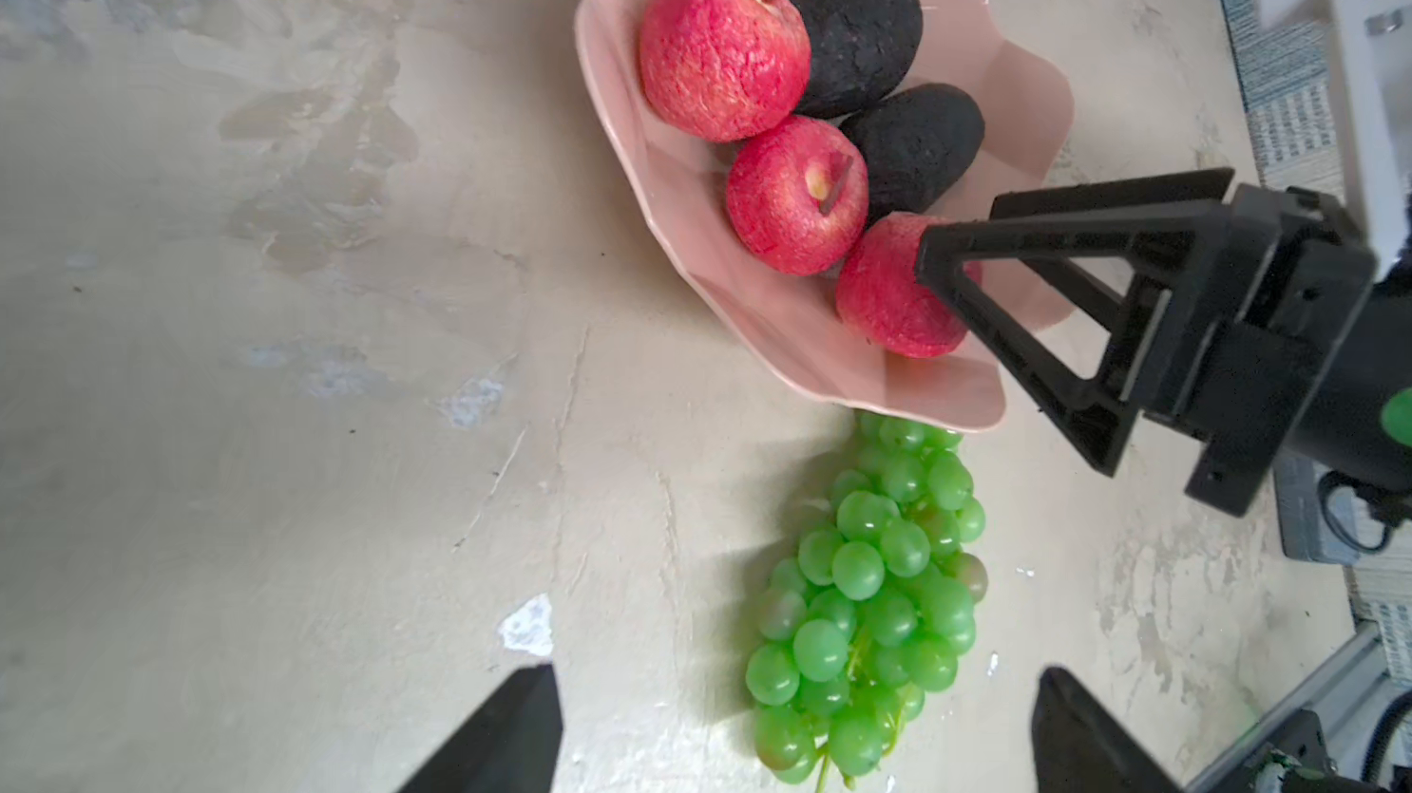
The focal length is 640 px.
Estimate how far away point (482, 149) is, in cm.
22.1
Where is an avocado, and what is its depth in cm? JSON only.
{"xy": [861, 9], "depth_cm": 25.4}
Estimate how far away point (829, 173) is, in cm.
23.2
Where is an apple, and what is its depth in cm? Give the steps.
Pixel: (722, 37)
Edges: (642, 24), (808, 79)
Apparent size = √((808 − 642)² + (79 − 24)²) = 175 px
Real size ≈ 5.6 cm
Depth = focal length × real size / apparent size = 640 × 5.6 / 175 = 20.5 cm
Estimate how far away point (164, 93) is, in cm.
17.6
